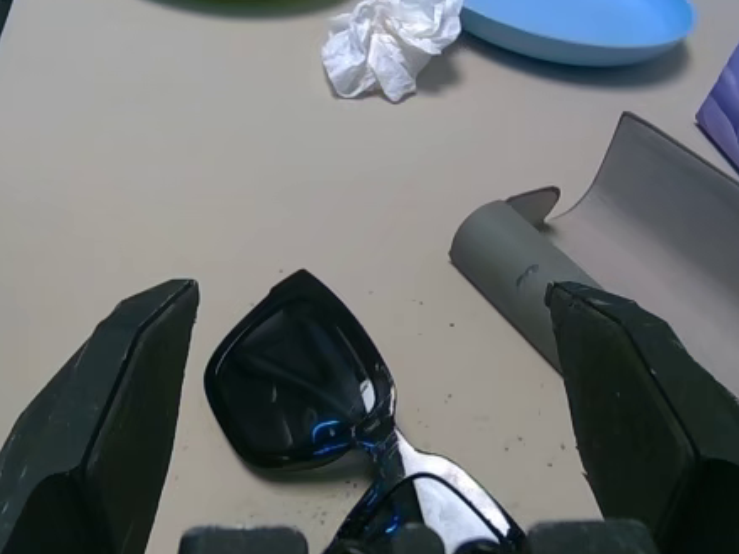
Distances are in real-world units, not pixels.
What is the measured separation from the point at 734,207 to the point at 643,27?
244 millimetres

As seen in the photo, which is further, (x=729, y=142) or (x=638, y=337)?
(x=729, y=142)

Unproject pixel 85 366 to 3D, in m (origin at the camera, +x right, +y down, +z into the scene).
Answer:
(-0.038, 0.012, 0.087)

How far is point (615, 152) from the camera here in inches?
11.17

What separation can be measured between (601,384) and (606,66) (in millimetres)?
365

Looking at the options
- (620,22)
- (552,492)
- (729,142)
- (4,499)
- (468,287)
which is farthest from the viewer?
(620,22)

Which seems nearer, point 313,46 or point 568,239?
point 568,239

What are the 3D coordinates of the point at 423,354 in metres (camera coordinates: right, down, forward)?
(0.018, 0.026, 0.233)

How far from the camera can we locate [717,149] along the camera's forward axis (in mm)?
372

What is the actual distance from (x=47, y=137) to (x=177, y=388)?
0.680ft

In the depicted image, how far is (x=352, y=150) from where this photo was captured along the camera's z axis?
30.6 centimetres

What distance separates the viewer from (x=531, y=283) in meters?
0.241

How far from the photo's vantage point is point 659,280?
0.916 feet

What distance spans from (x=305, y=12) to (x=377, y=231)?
194mm

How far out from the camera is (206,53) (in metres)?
0.340

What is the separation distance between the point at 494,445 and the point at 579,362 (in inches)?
4.30

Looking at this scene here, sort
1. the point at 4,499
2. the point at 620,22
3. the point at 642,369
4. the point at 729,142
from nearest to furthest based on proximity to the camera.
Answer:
the point at 4,499, the point at 642,369, the point at 729,142, the point at 620,22

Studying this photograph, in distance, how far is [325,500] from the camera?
189 mm

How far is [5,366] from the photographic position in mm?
193

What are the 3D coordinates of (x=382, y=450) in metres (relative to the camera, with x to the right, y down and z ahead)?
(0.004, 0.048, 0.190)

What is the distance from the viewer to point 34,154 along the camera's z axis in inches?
10.19

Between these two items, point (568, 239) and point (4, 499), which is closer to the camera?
point (4, 499)

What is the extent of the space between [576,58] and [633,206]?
13.8 cm
